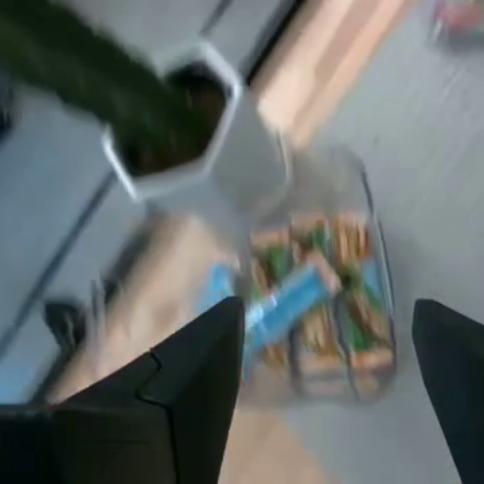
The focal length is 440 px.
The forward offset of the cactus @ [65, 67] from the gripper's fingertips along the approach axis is 189 mm.
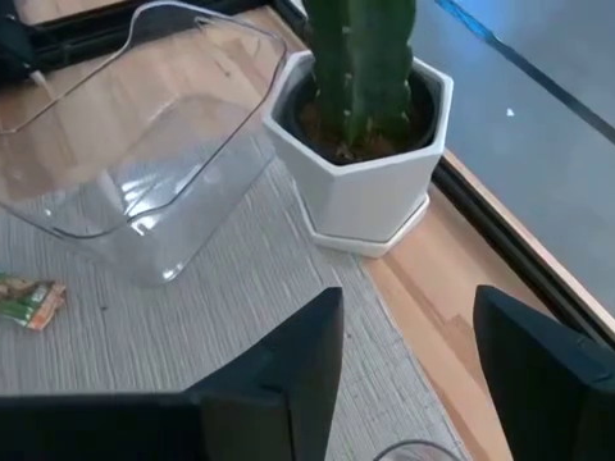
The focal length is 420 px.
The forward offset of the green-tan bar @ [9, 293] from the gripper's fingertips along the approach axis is 208 mm.
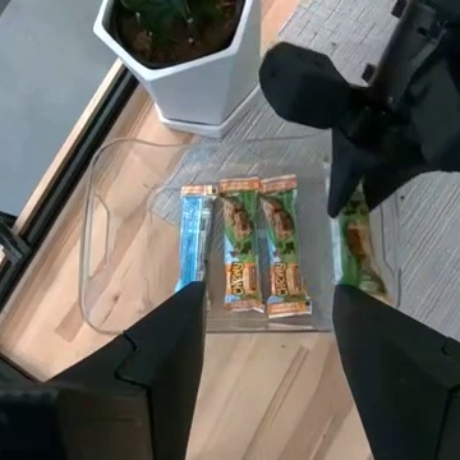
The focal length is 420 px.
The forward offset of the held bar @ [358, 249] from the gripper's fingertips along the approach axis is 205 mm.
